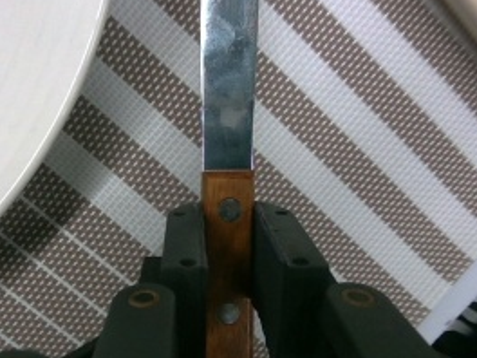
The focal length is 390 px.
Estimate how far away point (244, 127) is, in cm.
9.0
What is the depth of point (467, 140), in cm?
13.2
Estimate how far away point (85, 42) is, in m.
0.084
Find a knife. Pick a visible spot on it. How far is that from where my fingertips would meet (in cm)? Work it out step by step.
Where the fingertips would meet: at (228, 234), depth ≈ 11.4 cm
Knife: at (223, 335), depth ≈ 9.4 cm
Forward = object depth − fingertip depth = 9.4 − 11.4 = -2.0 cm
Right of the fingertips ≈ -0.3 cm
Down from the fingertips ≈ 2.3 cm
Distance = √(forward² + right² + down²) = √((-2.0)² + (-0.3)² + 2.3²) = 3.1 cm
